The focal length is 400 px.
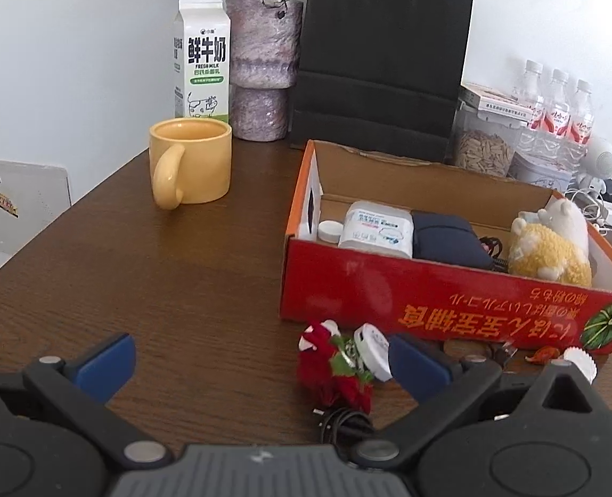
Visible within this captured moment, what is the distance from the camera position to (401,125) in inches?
23.45

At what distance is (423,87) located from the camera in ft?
1.838

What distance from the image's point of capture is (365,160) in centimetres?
45.1

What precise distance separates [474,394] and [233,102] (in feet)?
2.079

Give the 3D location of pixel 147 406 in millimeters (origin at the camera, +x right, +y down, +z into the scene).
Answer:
(-94, 97, 214)

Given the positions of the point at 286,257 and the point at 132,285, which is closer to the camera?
the point at 286,257

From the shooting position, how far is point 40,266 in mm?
302

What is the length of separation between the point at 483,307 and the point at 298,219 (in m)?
0.149

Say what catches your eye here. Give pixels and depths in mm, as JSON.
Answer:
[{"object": "dark wooden table", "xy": [169, 254], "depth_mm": 349}, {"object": "small white bottle", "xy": [328, 230], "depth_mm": 398}]

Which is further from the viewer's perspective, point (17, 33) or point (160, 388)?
point (17, 33)

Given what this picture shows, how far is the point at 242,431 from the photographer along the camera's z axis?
212mm

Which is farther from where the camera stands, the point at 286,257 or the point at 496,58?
the point at 496,58

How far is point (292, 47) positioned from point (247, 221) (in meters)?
0.325

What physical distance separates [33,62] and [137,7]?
315 mm

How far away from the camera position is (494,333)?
28.1 cm

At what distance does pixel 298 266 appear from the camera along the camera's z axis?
10.32 inches

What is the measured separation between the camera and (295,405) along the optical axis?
0.234 m

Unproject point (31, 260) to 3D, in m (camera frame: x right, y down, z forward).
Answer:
(-0.254, 0.013, 0.307)
